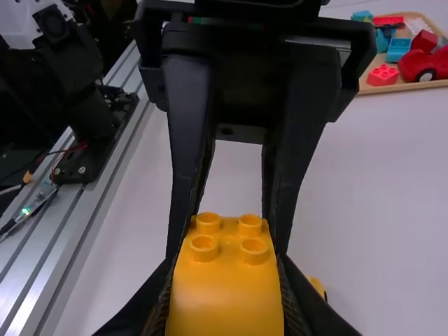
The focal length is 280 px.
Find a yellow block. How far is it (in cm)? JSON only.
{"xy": [226, 294], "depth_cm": 6.9}
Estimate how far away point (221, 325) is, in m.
0.067
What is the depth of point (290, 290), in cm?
6.9
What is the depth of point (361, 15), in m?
0.553
